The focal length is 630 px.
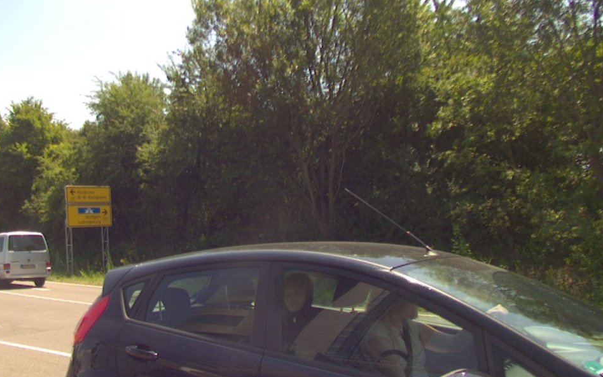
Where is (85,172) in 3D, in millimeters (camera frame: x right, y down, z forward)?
(-11957, -942, 34066)

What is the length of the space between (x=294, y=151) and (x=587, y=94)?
34.6 feet

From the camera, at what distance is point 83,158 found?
3181cm

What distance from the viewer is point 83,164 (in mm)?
30667

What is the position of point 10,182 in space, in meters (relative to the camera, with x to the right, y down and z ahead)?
(-21.13, -0.59, 43.57)

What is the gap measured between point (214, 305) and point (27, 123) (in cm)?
4052

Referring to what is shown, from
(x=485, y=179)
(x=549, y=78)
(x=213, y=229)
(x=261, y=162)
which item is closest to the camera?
(x=549, y=78)

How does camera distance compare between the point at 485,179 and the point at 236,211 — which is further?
the point at 236,211

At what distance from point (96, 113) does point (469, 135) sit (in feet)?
70.4

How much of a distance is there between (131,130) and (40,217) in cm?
919

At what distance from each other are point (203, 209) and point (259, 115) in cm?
650

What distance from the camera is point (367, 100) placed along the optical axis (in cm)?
2335

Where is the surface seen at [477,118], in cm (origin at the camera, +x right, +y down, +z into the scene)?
(546, -211, 2196)

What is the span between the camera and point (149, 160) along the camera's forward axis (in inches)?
1056

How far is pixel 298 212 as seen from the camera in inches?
1063

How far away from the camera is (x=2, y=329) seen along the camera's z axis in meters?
10.1

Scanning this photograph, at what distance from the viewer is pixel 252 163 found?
83.0 feet

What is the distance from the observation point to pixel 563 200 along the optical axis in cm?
1931

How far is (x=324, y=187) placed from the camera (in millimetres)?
24049

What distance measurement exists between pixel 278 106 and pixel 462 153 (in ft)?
22.0

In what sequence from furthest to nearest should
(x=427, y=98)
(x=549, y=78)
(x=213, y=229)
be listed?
(x=213, y=229), (x=427, y=98), (x=549, y=78)

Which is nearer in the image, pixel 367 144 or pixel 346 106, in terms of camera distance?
pixel 346 106

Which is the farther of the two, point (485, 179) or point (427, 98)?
point (427, 98)
